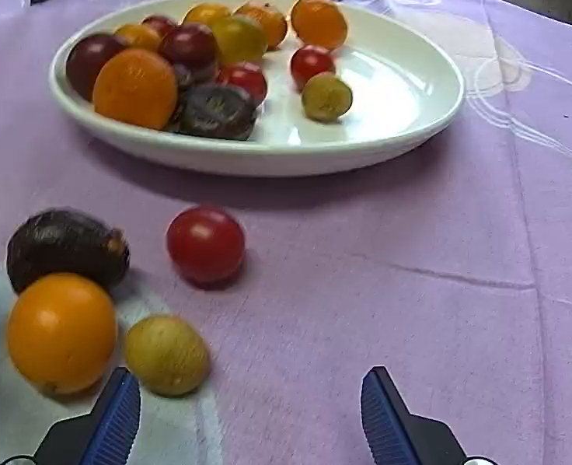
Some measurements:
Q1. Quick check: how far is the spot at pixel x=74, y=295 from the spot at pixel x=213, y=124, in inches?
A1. It comes to 4.5 inches.

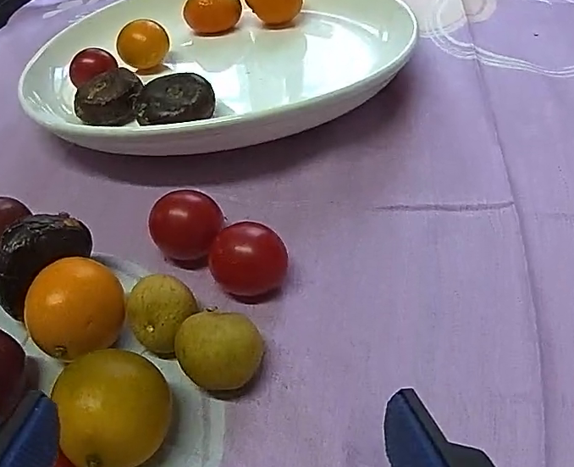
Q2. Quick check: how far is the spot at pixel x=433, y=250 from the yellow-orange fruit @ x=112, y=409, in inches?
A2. It comes to 5.4 inches.

